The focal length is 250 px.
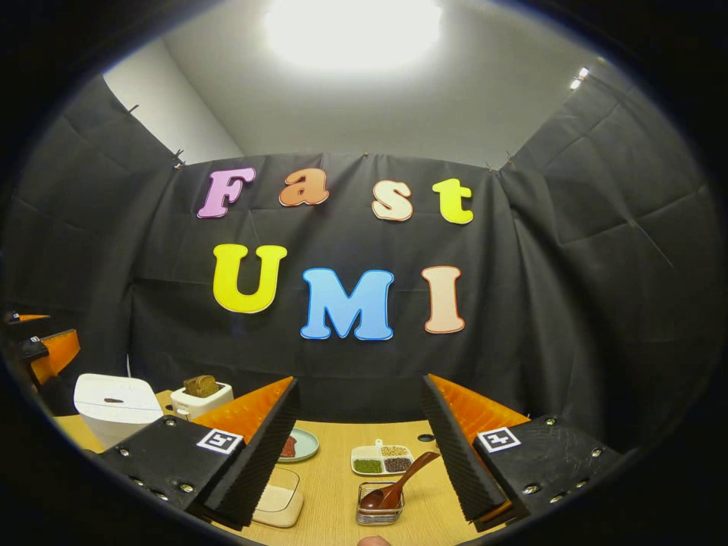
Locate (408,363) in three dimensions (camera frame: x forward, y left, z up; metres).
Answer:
(0.854, -0.169, -0.389)

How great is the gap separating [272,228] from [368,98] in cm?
171.6

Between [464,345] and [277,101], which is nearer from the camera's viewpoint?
[464,345]

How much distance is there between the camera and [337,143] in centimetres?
225.0

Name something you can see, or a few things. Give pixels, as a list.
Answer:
- pale wooden tabletop (332, 485)

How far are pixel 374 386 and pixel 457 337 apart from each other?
0.39m

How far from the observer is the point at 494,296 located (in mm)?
912

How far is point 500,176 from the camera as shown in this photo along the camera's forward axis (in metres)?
1.22

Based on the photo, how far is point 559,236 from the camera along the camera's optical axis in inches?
27.77

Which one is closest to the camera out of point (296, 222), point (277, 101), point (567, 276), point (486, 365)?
point (567, 276)

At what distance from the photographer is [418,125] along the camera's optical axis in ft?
6.12

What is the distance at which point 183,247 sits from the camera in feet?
3.02

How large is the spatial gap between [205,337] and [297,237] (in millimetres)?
641

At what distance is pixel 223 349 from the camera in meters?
0.84

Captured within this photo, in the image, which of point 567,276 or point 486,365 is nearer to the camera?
point 567,276

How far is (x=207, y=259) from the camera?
925mm

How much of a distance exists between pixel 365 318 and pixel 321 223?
0.50 metres

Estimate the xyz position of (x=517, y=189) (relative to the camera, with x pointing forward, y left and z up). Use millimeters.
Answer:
(1031, -813, 506)
